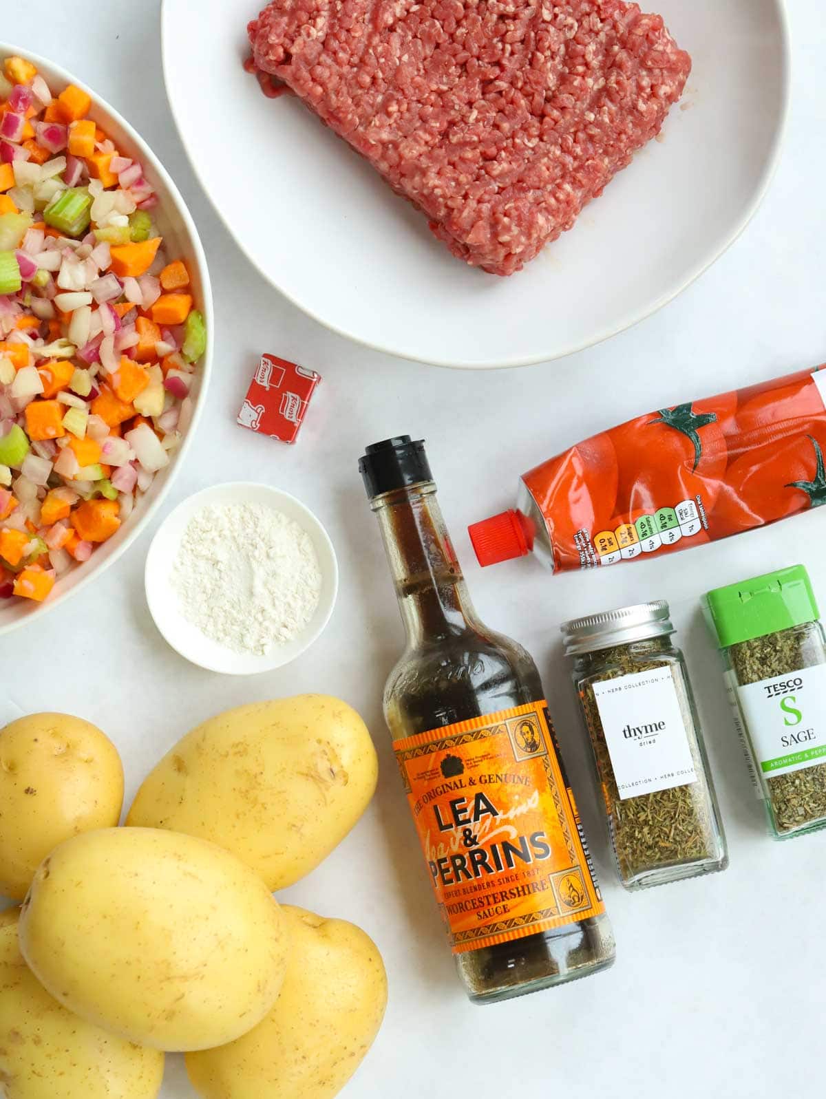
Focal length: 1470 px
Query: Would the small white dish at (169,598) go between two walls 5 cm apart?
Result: Nope
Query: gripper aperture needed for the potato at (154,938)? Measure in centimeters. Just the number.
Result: 6.3
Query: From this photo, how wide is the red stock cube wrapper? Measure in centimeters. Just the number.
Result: 2.2
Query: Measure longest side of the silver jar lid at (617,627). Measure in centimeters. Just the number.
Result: 3.7
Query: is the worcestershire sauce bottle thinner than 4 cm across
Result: Nope
